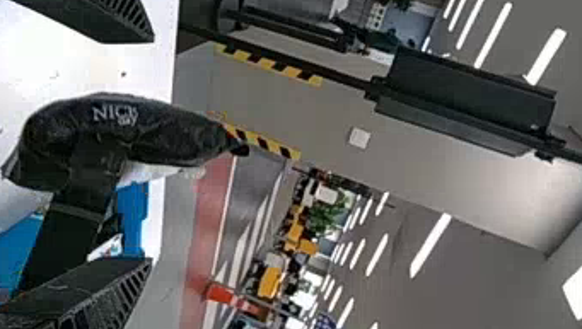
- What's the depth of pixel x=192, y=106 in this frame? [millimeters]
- 2536mm
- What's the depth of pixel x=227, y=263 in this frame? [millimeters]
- 5637mm
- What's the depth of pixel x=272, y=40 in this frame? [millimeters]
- 2756mm
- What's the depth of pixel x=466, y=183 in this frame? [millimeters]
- 2509mm
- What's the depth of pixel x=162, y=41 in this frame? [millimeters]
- 614mm
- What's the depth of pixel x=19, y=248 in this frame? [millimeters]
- 434mm
